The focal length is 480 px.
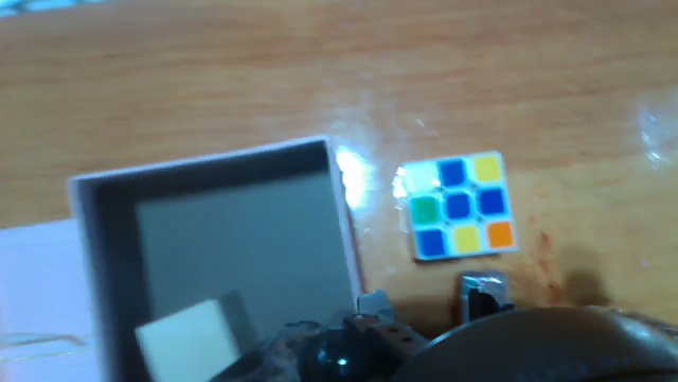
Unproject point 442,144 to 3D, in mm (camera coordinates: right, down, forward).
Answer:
(66, -34, 327)

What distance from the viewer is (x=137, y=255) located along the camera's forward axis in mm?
323

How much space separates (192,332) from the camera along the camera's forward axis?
0.895 ft

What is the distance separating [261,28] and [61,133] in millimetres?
158

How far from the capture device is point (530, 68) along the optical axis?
0.33m

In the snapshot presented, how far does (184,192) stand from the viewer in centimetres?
32.8

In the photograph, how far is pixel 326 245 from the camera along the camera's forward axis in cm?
32.3

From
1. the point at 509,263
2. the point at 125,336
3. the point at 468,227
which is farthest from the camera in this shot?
the point at 509,263

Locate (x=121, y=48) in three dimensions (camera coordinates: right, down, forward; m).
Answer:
(-0.159, -0.103, 0.340)

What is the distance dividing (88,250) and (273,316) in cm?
12.0

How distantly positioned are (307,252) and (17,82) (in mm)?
240

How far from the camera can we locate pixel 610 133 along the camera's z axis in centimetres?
32.3

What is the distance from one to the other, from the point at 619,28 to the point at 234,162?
273 mm

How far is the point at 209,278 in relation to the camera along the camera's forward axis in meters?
0.33

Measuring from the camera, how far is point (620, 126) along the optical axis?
323 millimetres

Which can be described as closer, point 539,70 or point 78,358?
point 78,358

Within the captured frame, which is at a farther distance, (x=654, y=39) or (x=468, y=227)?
(x=654, y=39)

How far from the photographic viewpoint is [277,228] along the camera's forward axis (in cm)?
32.6

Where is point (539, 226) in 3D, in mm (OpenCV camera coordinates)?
(129, 21, 320)

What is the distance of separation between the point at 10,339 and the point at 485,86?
346mm

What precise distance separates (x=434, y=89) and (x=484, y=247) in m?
0.12

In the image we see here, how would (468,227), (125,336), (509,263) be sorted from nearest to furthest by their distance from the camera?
1. (468,227)
2. (125,336)
3. (509,263)
